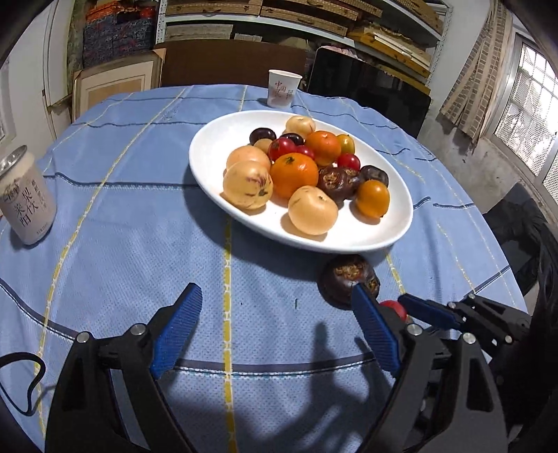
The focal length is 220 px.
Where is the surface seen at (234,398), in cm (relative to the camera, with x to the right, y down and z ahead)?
(-2.5, 10.2, 9.8)

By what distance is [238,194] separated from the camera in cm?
15.7

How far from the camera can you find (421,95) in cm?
108.5

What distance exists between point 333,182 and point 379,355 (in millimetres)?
162

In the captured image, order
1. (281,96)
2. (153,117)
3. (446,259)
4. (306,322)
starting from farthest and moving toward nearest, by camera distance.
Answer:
1. (281,96)
2. (153,117)
3. (446,259)
4. (306,322)

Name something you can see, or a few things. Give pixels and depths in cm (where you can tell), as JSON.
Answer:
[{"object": "pale drink can", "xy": [26, 198]}, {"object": "dark water chestnut", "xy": [345, 278]}, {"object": "white paper cup", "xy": [283, 87], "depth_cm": 37.3}, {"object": "red tomato", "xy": [395, 306]}, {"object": "white oval plate", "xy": [216, 146], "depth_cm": 22.4}]

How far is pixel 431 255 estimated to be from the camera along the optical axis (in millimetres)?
207

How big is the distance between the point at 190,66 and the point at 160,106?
2.873ft

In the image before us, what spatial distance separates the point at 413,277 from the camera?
18.5cm

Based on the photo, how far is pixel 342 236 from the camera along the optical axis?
0.188 meters

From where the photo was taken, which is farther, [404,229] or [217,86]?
[217,86]

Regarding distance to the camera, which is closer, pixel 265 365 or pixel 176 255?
pixel 265 365

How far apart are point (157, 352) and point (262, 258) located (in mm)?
114

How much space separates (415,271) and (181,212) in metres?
0.242

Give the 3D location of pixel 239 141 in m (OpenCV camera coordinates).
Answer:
(-0.046, -0.113, 0.255)

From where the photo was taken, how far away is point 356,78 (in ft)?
3.297

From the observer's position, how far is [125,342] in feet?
0.202

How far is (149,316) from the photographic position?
0.389ft
